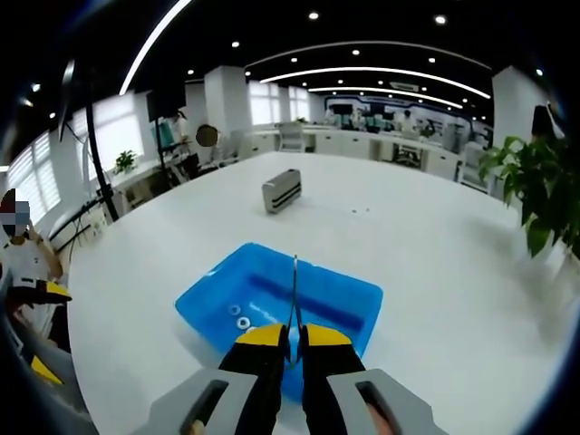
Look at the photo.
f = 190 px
Q1. Tell me how far into the scene the blue container seen at [336, 288] sits, measured from the camera. I need it in cm. Return JSON.
A1. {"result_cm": 18.6}

Q2. What is the distance between the camera and the spot at pixel [454, 236], in cm? Return JSON.
A2. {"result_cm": 29.8}

Q3. Find the distance between the spot at pixel [201, 102] and the camera. I need it in cm. Return JSON.
A3. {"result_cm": 358.5}

Q4. The blue container seen at [336, 288] is how far from the spot at pixel [199, 300], in cm? Return JSON.
A4. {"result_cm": 14.5}

Q5. For the log: distance between the spot at pixel [201, 102] and the spot at pixel [454, 236], in cm? Return JSON.
A5. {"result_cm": 529.9}

Q6. Which is farther out, the spot at pixel [257, 158] or the spot at pixel [239, 128]? Return JSON.
A6. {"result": "spot at pixel [239, 128]"}

Q7. What's the distance from my viewpoint to the spot at pixel [178, 269], in cm? Return JSON.
A7. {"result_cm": 27.2}

Q8. Camera-wise, the spot at pixel [199, 300] or the spot at pixel [325, 186], which is closer? Return JSON.
A8. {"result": "spot at pixel [199, 300]"}

